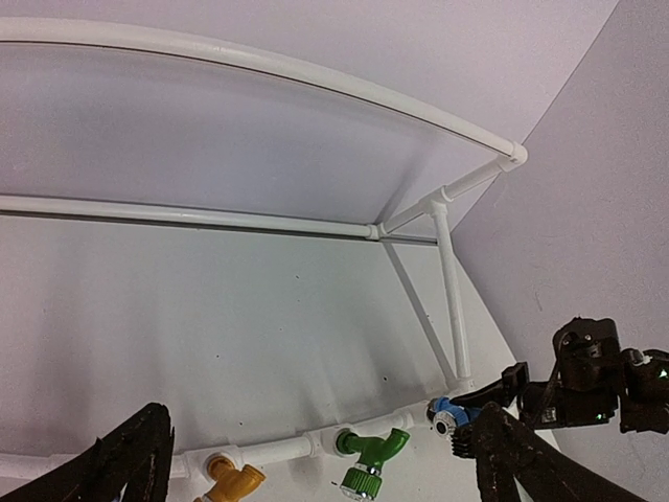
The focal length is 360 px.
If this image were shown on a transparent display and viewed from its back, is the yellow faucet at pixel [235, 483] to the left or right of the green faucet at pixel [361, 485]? right
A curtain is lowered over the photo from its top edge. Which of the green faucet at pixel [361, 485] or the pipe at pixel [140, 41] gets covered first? the pipe
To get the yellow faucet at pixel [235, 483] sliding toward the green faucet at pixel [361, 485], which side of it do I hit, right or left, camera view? left
